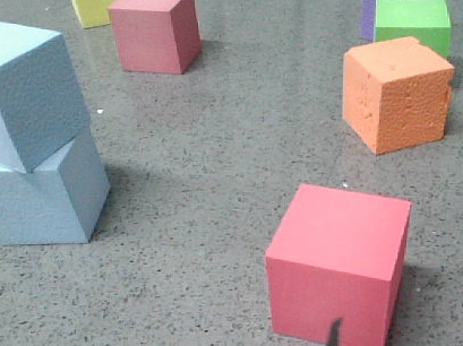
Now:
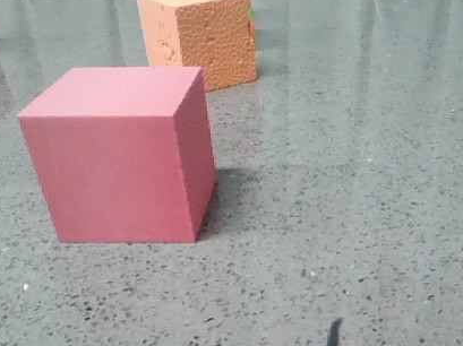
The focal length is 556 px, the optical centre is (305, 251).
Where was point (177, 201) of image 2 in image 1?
[375, 331]
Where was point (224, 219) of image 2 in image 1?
[407, 334]
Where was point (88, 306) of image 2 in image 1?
out of view
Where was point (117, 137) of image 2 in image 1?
[339, 283]
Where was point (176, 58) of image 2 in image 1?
[372, 120]
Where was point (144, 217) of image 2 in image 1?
[345, 334]
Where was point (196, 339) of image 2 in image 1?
out of view
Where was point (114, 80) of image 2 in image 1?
[337, 211]
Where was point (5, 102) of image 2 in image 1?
[218, 137]
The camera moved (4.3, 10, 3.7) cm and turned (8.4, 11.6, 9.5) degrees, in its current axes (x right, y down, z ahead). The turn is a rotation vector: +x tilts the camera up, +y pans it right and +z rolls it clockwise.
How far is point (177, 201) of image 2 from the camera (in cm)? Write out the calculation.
Match in image 1: (375, 331)
Lens distortion: small
Corrected for the turn = (375, 331) rotated by (-8.4, -11.6, -9.5) degrees = (282, 412)
Disparity in y = 412 − 201 = 211 px
Pixels from centre = 412 − 251 = 161 px
Depth = (focal length × move down − pixels from centre × move ahead) ÷ disparity = (556 × 10 − 161 × 3.7) ÷ 211 = (5560 − 595.7) ÷ 211 = 4964.3 ÷ 211 = 23.5 cm
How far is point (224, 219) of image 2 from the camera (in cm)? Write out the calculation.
Match in image 1: (407, 334)
Lens distortion: small
Corrected for the turn = (407, 334) rotated by (-8.4, -11.6, -9.5) degrees = (314, 408)
Disparity in y = 408 − 219 = 189 px
Pixels from centre = 408 − 251 = 157 px
Depth = (focal length × move down − pixels from centre × move ahead) ÷ disparity = (556 × 10 − 157 × 3.7) ÷ 189 = (5560 − 580.9) ÷ 189 = 4979.1 ÷ 189 = 26.3 cm
